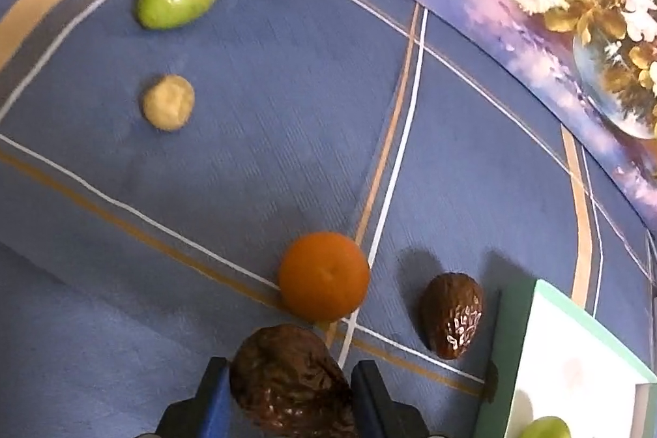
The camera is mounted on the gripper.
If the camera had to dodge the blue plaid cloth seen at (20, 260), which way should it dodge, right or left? right
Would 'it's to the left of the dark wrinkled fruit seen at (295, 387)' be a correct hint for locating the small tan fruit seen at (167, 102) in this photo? yes
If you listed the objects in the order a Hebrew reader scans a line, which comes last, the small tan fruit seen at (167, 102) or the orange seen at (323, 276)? the small tan fruit
